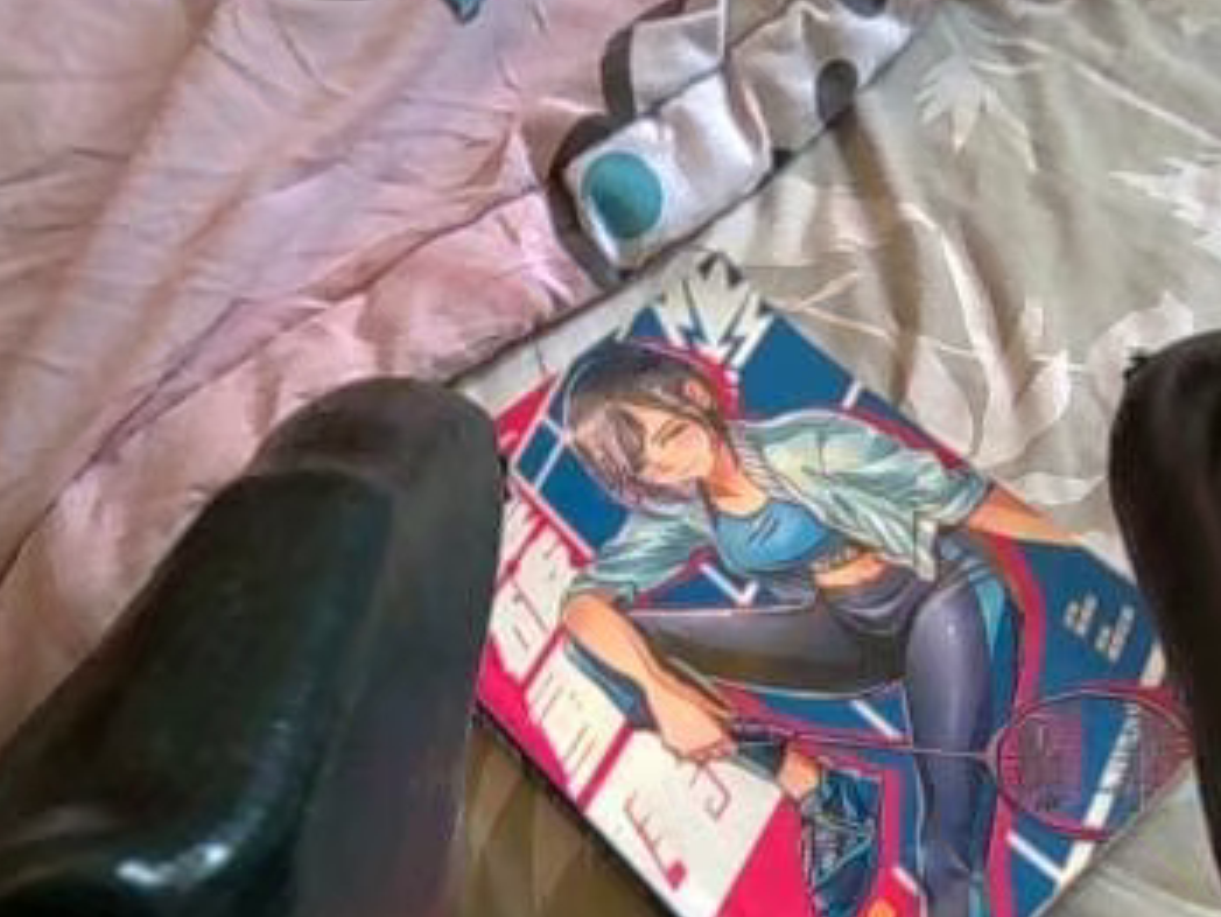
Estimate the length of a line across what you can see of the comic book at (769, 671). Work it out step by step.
Actual size ≈ 15.0 cm
Opposite edges: (610, 850), (959, 458)
Size in pixels = √((959 - 610)² + (850 - 458)²) = 525 px
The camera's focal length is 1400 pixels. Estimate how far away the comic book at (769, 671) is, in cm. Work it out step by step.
Depth = focal length · actual size / size in pixels = 1400 · 15.0 / 525 = 40.0 cm
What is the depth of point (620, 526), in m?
0.400
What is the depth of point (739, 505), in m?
0.403
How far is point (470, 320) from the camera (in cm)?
43.0
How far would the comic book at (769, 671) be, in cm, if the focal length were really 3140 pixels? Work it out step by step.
Depth = focal length · actual size / size in pixels = 3140 · 15.0 / 525 = 89.7 cm
